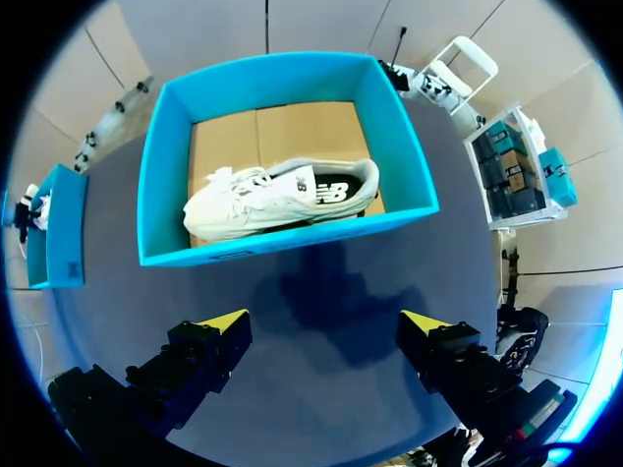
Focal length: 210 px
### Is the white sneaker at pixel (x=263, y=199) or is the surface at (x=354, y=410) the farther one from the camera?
the surface at (x=354, y=410)

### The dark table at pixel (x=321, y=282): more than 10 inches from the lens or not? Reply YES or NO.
YES

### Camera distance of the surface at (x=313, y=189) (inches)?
~9.5 inches

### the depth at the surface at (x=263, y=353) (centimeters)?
~30.8 centimeters

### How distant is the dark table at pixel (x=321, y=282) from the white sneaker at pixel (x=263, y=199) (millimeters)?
~171 millimeters

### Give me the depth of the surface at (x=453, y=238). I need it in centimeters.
~37.2 centimeters

